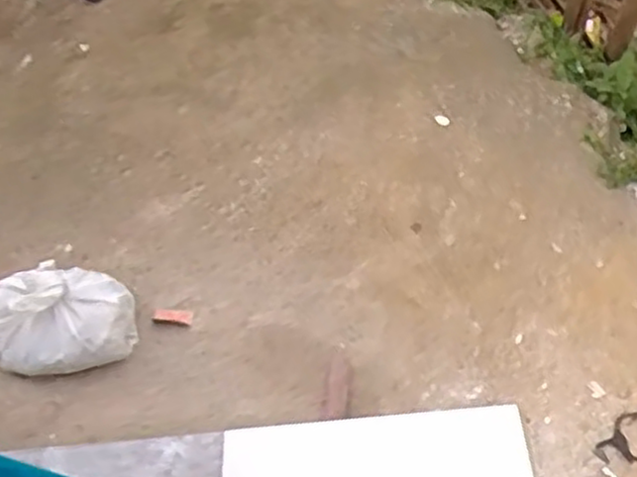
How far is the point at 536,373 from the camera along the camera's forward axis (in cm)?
111.5

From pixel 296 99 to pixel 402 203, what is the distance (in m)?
0.405

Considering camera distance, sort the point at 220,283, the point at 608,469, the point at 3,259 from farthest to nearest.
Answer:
the point at 3,259 > the point at 220,283 > the point at 608,469

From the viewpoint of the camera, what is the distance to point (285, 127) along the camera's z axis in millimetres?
1591

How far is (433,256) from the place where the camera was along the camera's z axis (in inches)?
49.93

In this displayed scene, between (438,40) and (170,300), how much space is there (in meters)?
0.804

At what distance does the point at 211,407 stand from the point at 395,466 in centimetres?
31.2

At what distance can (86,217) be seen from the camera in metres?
1.513

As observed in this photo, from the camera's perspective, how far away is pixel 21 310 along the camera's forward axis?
1.244 metres

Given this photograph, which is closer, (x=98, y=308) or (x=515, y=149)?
(x=98, y=308)

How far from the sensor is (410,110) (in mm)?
1512

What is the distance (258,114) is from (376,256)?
48.8 centimetres

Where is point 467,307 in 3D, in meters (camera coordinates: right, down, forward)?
(0.236, 0.109, 1.193)

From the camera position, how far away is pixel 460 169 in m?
1.394

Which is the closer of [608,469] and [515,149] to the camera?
[608,469]

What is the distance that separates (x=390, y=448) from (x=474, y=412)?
4.89 inches

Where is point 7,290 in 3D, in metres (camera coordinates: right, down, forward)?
(-0.511, 0.085, 1.276)

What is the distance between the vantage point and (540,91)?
4.942 ft

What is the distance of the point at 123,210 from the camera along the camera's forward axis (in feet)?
5.148

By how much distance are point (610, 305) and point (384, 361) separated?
0.371 metres

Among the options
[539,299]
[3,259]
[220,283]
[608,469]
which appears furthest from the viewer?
[3,259]

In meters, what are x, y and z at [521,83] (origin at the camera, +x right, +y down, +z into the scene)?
(0.415, -0.317, 1.529)
